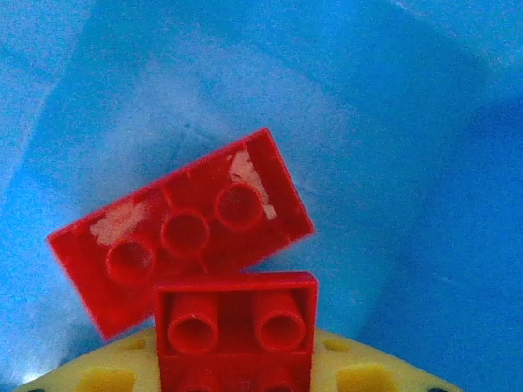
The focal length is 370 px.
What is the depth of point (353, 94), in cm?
11.8
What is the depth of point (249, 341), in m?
0.07
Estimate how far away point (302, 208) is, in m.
0.10
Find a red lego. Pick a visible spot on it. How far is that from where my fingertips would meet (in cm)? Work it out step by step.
Where the fingertips would meet: at (232, 351), depth ≈ 9.3 cm
Red lego: at (230, 208), depth ≈ 9.4 cm
Forward = object depth - fingertip depth = 9.4 - 9.3 = 0.1 cm
Right of the fingertips ≈ -0.1 cm
Down from the fingertips ≈ -3.6 cm
Distance = √(forward² + right² + down²) = √(0.1² + (-0.1)² + (-3.6)²) = 3.6 cm
